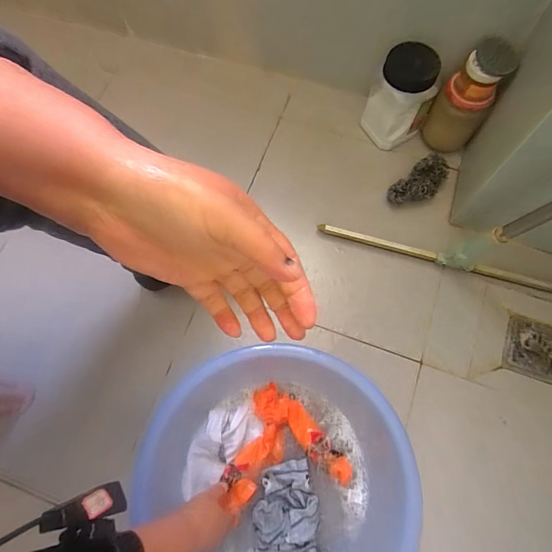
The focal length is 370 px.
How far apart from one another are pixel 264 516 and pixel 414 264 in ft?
1.586

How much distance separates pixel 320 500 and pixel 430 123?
2.233ft

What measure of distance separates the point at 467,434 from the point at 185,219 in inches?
24.68

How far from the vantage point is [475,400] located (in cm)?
61.3

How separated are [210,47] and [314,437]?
85.9 cm

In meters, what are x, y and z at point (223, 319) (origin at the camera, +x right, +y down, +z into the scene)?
(-0.037, 0.030, 0.259)

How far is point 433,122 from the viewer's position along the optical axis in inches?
27.44

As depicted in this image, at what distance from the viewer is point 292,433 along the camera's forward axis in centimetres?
57.7

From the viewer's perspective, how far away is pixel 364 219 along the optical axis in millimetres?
712

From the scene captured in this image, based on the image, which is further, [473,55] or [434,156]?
[434,156]

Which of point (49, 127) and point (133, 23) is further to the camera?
point (133, 23)

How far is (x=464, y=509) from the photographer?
0.592 metres

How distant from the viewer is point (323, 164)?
2.533 feet

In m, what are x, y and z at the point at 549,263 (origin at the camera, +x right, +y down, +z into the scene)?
(0.499, -0.023, 0.674)

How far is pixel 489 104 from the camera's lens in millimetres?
625

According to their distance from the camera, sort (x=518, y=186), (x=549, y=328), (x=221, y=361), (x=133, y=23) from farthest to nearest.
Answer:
(x=133, y=23)
(x=549, y=328)
(x=518, y=186)
(x=221, y=361)

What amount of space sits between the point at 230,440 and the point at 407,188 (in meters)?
0.540

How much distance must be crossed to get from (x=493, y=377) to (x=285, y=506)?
399 mm

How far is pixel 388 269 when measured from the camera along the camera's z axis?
69.0 cm

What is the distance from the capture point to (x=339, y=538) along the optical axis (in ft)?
1.749

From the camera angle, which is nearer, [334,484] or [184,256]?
[184,256]

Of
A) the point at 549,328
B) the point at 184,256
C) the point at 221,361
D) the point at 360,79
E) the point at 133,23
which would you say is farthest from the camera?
the point at 133,23

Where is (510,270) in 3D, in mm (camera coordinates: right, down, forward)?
(419, -9, 660)
